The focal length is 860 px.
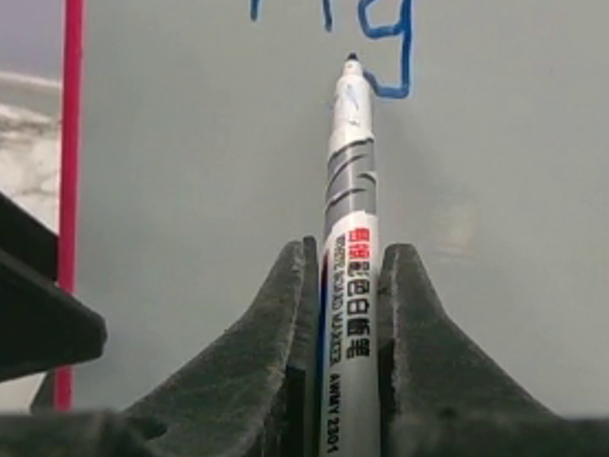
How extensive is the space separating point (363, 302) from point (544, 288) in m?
0.092

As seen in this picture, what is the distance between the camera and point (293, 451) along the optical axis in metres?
0.094

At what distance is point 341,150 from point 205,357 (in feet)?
0.266

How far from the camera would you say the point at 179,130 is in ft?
0.800

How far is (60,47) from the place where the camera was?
27.12 inches

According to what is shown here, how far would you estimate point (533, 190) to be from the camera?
20.2cm

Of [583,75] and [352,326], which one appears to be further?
[583,75]

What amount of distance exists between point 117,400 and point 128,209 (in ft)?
0.217

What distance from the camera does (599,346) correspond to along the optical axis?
207 mm

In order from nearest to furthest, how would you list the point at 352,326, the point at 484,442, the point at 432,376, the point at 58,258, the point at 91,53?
the point at 484,442 < the point at 432,376 < the point at 352,326 < the point at 91,53 < the point at 58,258

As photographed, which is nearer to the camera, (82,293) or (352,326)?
(352,326)

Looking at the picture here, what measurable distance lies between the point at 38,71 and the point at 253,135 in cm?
53.4

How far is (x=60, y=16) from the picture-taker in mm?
665

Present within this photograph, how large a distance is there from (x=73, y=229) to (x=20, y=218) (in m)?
0.016

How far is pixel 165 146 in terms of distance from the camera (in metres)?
0.247

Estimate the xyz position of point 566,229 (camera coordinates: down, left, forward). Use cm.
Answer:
(0.0, -6.2, 20.2)

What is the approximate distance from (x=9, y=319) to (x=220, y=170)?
0.066m

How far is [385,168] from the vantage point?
21.8cm

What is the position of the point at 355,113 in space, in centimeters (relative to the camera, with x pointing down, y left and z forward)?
(-2.5, -1.1, 18.4)

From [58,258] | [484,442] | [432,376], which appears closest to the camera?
[484,442]

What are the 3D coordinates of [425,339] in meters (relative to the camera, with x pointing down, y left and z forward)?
(0.013, -0.015, 0.103)

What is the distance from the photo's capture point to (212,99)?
236 mm
